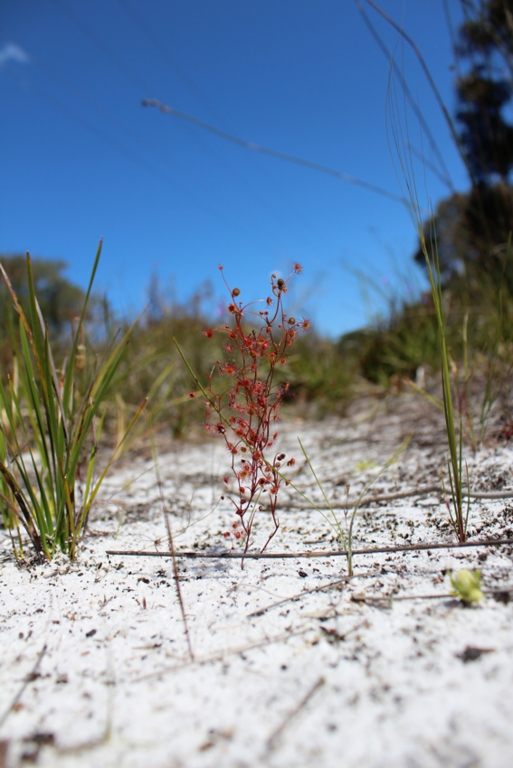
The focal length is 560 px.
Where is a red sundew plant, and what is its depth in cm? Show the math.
Position in the image: (251, 401)
Endpoints: (246, 550), (273, 276)
Apparent size = sqrt((273 - 246)**2 + (550 - 276)**2) = 275 px
True size ~ 15.3 cm
Depth = focal length * true size / apparent size = 560 * 15.3 / 275 = 31.2 cm
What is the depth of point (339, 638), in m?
0.228
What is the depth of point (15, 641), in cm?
24.5
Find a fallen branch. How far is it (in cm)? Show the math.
Position in the image: (307, 592)
Endpoints: (246, 617), (371, 572)
Apparent size = sqrt((371 - 246)**2 + (617 - 572)**2) = 133 px
True size ~ 6.4 cm
Depth = focal length * true size / apparent size = 560 * 6.4 / 133 = 26.9 cm
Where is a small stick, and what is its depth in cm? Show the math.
Position in the image: (174, 561)
Endpoints: (156, 454), (192, 660)
Apparent size = sqrt((192 - 156)**2 + (660 - 454)**2) = 209 px
True size ~ 8.6 cm
Depth = focal length * true size / apparent size = 560 * 8.6 / 209 = 23.0 cm
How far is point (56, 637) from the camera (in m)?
0.246
